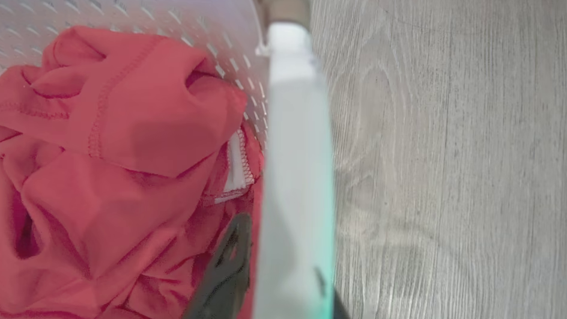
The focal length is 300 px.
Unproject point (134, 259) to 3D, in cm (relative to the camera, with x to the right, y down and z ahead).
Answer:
(-7.4, 4.9, 13.9)

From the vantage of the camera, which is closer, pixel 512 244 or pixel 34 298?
pixel 34 298

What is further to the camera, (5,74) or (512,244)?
(512,244)

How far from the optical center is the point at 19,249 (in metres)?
0.134

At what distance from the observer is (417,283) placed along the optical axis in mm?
271

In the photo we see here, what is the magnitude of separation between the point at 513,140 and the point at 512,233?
8.8 centimetres

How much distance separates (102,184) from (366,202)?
0.751 ft

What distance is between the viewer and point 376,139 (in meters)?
0.300

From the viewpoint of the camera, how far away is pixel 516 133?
0.973 feet

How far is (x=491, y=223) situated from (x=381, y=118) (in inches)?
5.49

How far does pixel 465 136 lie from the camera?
0.975 feet

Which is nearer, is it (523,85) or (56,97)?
(56,97)

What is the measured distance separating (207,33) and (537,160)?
1.053ft

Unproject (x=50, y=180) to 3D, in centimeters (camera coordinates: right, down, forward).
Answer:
(-10.9, 1.0, 12.9)

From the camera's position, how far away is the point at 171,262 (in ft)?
0.481

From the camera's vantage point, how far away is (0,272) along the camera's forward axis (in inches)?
5.08

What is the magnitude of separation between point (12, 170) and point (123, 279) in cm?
7.8

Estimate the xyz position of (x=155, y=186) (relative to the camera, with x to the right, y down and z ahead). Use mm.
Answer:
(-59, 12, 130)

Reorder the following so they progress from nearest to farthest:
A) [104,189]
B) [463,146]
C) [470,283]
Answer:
[104,189] < [470,283] < [463,146]

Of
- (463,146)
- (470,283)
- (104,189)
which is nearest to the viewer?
(104,189)

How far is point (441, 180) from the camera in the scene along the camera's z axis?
0.290 meters

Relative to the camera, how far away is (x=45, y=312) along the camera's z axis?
14.1cm

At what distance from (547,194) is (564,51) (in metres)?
0.150
